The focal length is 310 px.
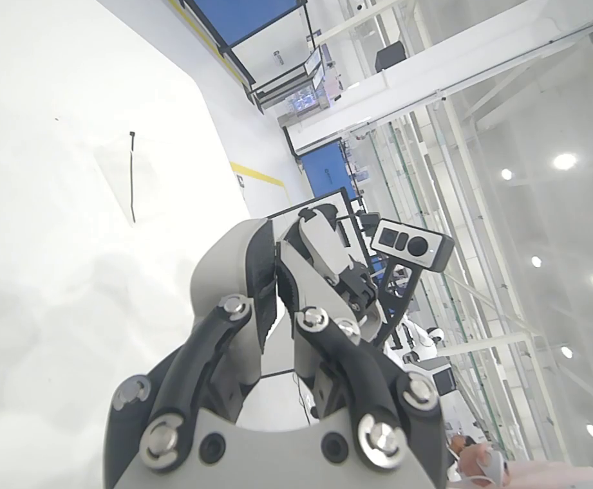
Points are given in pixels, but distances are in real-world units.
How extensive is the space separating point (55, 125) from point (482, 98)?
5290 millimetres

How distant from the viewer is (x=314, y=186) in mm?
4757

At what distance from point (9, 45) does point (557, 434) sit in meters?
7.031

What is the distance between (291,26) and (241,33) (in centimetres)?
52.4

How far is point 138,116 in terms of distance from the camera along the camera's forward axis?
395mm

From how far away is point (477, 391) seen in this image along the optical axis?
17.386 feet

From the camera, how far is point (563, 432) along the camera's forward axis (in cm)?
471.1

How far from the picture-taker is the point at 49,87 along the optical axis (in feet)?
0.879

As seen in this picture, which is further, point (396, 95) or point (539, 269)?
point (539, 269)

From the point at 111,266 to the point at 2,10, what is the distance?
10.12 inches

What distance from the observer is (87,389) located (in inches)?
8.42

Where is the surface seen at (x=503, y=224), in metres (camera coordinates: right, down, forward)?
(3.162, -0.311, 4.654)

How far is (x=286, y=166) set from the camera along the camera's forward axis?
4161 mm

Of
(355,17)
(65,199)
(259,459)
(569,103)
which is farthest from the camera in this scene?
(355,17)

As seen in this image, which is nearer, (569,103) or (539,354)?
(569,103)

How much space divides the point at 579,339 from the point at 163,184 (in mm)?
5489

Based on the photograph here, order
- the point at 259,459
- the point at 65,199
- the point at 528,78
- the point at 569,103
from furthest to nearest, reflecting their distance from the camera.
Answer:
the point at 528,78 → the point at 569,103 → the point at 65,199 → the point at 259,459

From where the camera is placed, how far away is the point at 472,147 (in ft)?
15.583

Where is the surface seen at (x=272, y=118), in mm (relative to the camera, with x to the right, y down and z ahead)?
(-371, -1880, 4250)

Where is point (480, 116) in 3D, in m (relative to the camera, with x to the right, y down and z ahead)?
(2.704, -1.915, 4.454)

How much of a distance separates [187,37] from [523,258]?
16.847 ft

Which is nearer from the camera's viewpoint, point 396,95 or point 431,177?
point 396,95

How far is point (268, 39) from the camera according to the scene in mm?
2909
